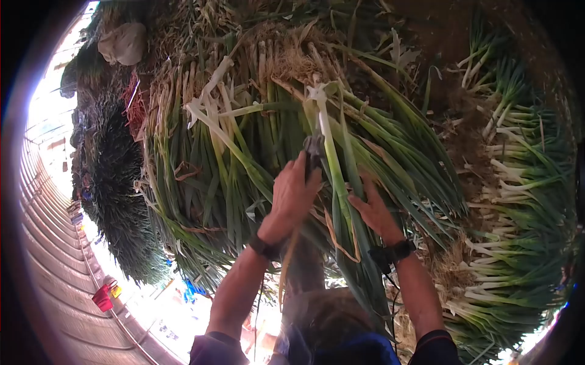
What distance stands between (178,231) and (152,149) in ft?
1.334

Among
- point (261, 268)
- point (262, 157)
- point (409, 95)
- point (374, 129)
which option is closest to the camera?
point (261, 268)

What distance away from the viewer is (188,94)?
1.762ft

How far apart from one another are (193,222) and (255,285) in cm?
54.1

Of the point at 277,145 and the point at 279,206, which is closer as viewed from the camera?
the point at 279,206

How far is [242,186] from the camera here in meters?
0.638

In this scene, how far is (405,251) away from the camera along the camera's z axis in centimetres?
34.2

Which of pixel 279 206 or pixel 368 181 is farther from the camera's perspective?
pixel 368 181

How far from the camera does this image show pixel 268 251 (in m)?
0.314

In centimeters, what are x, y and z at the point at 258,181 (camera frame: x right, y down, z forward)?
(-15.7, -1.4, 61.1)

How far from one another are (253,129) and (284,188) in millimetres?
381

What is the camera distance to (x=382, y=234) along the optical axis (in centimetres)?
36.8

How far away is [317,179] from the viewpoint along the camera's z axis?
14.01 inches

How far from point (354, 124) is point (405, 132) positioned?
0.211 metres

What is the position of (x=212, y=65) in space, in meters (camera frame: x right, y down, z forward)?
(-0.377, -0.488, 0.572)

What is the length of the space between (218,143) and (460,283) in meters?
1.205

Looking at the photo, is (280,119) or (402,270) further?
(280,119)

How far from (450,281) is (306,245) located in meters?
0.739

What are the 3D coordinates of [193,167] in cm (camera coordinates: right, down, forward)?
(-41.5, -6.7, 60.2)

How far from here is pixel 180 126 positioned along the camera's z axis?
0.593 metres

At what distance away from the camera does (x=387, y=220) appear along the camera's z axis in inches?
14.67

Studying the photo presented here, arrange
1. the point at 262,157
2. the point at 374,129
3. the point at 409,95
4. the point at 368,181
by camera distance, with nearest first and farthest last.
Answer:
the point at 368,181 → the point at 374,129 → the point at 262,157 → the point at 409,95

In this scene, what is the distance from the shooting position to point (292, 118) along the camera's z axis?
22.72 inches
